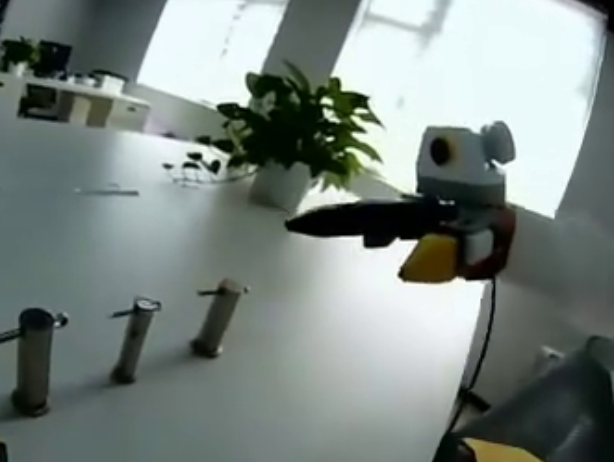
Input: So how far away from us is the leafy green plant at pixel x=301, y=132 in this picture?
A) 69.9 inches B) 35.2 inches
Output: B)
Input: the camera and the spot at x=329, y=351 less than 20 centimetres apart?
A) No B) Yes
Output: A)
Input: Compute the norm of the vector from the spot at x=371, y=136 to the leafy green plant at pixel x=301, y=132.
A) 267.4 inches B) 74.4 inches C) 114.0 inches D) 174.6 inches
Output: B)
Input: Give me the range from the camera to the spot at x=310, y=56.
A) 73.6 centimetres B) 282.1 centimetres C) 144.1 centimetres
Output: B)
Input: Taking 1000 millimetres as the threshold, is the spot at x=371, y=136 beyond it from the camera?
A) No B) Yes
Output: B)
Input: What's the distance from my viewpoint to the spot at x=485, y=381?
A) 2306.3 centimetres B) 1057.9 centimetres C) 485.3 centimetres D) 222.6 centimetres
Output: D)
